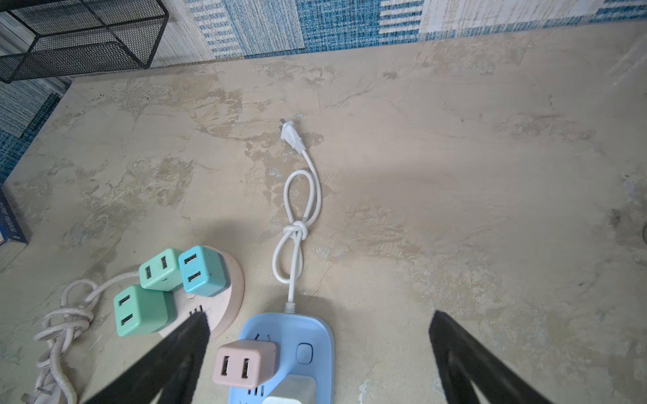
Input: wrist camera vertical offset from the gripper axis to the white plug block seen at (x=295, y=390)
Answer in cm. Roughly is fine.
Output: Roughly 11 cm down.
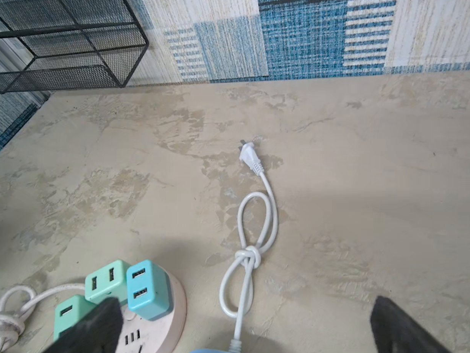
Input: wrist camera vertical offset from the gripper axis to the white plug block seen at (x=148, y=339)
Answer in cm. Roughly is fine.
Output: Roughly 17 cm down.
